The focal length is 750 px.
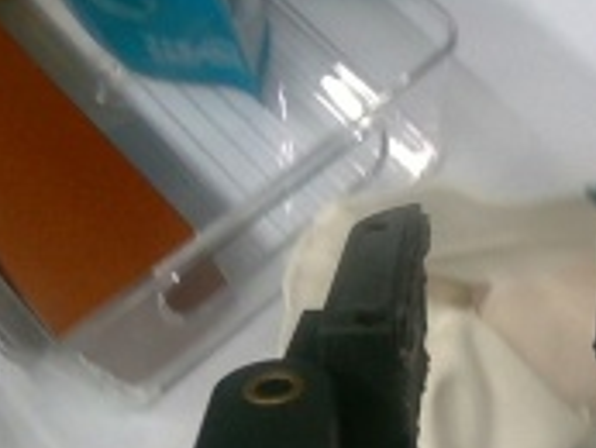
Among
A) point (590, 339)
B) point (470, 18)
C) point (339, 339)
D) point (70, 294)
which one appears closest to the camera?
point (339, 339)

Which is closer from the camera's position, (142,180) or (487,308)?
(487,308)

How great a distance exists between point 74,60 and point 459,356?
8.82 inches

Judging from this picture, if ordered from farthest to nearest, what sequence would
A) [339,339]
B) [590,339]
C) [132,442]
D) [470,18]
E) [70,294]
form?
[470,18] > [132,442] > [70,294] > [590,339] > [339,339]

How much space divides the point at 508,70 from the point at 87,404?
0.208 metres

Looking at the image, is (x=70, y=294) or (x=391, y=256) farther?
(x=70, y=294)

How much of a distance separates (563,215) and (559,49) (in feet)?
0.566

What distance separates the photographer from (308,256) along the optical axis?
0.627 ft

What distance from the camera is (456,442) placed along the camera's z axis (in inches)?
7.28

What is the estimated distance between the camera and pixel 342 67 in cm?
32.0

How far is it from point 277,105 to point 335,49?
36mm

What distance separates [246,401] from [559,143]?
9.91 inches

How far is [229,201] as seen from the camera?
0.300 meters

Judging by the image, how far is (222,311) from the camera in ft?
0.887

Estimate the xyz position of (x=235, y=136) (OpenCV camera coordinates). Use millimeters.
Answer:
(-23, -35, 313)

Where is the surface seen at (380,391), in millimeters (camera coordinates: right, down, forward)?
(8, 17, 75)

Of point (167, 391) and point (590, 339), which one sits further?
point (167, 391)

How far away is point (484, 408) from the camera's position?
0.629ft

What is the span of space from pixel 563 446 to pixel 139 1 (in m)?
0.196

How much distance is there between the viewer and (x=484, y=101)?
305 mm

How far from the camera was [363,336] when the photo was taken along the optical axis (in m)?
0.074

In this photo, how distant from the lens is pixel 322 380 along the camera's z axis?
7.3 cm

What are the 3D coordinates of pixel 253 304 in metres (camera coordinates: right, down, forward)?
(-0.015, 0.029, 0.278)
